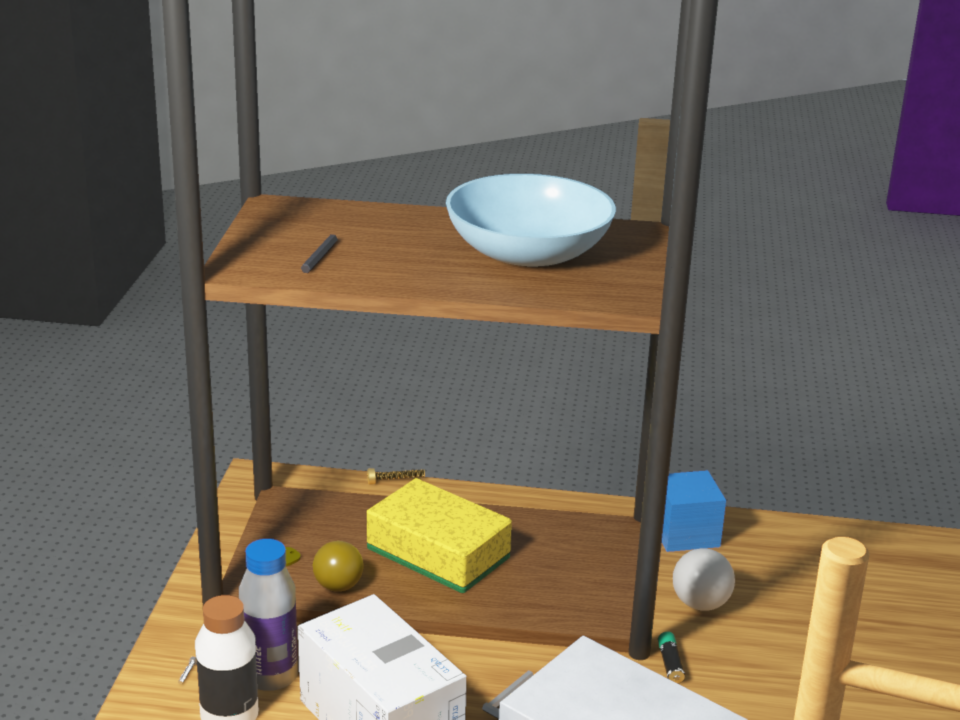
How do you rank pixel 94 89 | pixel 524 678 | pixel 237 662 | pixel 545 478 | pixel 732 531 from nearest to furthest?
1. pixel 237 662
2. pixel 524 678
3. pixel 732 531
4. pixel 545 478
5. pixel 94 89

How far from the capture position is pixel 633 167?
469.3cm

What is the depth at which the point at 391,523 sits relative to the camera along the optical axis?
4.335 feet

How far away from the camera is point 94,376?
341.5 centimetres

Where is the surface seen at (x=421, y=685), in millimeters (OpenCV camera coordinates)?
(-42, 235, 1101)

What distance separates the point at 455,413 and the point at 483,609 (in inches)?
80.28

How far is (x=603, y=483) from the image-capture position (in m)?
3.086

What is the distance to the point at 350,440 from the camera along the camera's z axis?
3204 millimetres

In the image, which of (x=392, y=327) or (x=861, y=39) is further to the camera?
(x=861, y=39)

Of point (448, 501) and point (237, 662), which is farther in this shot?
point (448, 501)

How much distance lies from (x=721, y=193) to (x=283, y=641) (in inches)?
138.59

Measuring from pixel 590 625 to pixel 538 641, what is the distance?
1.78 inches

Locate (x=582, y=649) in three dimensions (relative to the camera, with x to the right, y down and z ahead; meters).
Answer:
(0.080, 0.227, 1.194)

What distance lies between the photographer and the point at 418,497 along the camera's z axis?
135.6 centimetres

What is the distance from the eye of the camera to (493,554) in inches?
51.99

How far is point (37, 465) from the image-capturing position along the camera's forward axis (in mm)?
3080

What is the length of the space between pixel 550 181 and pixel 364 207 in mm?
160

